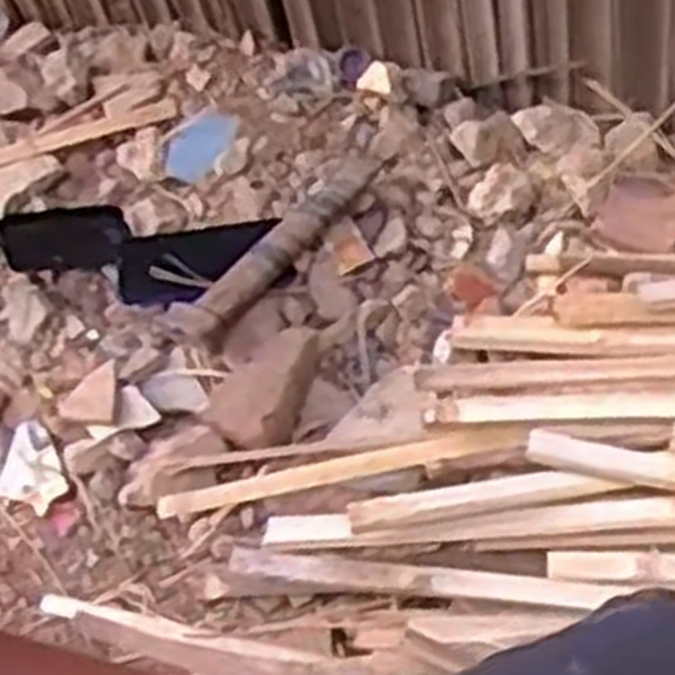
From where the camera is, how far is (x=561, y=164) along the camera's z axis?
1.09 m

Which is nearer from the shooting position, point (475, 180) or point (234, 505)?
point (234, 505)

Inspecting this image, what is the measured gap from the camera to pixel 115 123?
1181mm

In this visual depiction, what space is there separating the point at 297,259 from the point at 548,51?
29.6 cm

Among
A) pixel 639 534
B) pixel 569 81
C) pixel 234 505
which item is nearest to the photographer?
pixel 639 534

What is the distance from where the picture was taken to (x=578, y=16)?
107.1 cm

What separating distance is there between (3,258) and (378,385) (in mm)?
363

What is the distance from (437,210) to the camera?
1.10m

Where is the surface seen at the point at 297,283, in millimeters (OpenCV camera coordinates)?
(-33, -46, 1074)

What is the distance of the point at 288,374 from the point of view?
1.00 meters

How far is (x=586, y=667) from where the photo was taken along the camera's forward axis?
434 mm

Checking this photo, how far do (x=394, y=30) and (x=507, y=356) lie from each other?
35.5cm

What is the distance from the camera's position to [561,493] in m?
0.89

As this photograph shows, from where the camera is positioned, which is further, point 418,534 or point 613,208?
point 613,208

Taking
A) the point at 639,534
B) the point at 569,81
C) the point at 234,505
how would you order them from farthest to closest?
the point at 569,81, the point at 234,505, the point at 639,534

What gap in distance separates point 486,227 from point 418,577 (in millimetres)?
349

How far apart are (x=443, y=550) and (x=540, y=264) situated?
27.5 cm

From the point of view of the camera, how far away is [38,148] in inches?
47.05

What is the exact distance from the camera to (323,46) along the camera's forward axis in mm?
1180

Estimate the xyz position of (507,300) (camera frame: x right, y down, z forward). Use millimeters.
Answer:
(145, -31, 1036)

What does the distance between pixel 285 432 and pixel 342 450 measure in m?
0.05

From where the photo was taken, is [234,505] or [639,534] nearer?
[639,534]

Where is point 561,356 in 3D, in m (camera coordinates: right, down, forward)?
(0.178, 0.015, 0.964)
